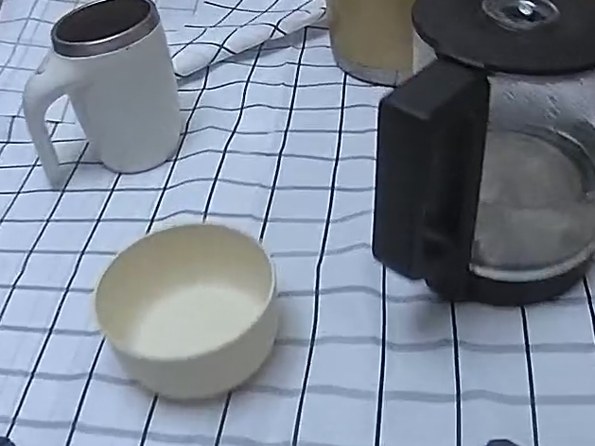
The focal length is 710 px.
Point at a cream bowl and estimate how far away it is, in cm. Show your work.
Pixel: (183, 304)
Edge pixels: (97, 323), (274, 301)
Apparent span = sqrt((274 - 97)^2 + (323 - 301)^2) = 178 px
Physical span: about 11.3 cm
Distance = focal length * physical span / apparent span = 710 * 11.3 / 178 = 45.1 cm
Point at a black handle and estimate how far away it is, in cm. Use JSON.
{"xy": [431, 121], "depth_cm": 31.4}
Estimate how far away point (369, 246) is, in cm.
48.7
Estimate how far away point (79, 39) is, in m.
0.507
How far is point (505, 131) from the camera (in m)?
0.352
